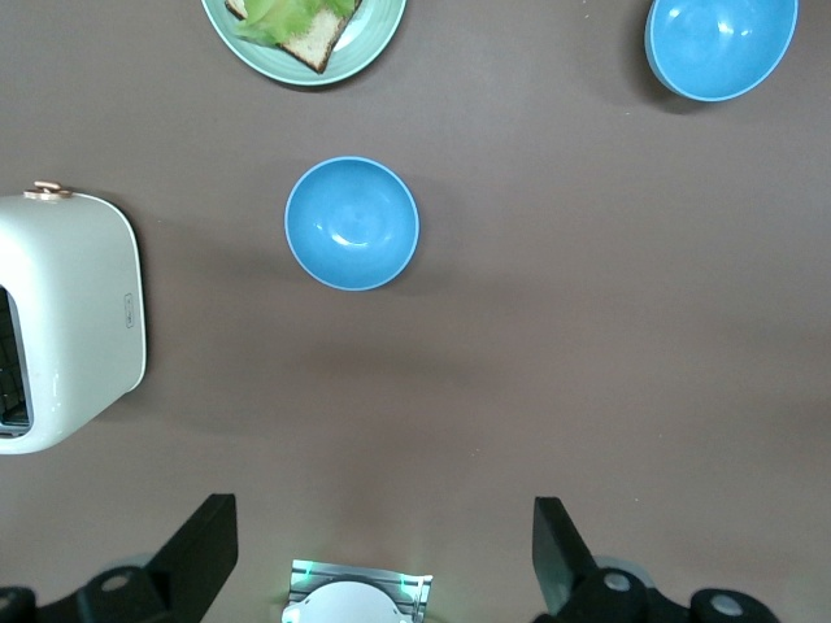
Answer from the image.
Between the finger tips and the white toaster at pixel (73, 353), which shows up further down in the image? The finger tips
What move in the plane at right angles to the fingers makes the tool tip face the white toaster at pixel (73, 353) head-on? Left by 30.7 cm and up by 0.3 cm
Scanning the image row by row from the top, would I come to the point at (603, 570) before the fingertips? No
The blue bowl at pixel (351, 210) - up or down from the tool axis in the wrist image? Up
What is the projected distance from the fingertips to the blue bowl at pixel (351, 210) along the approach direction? 39.4 cm
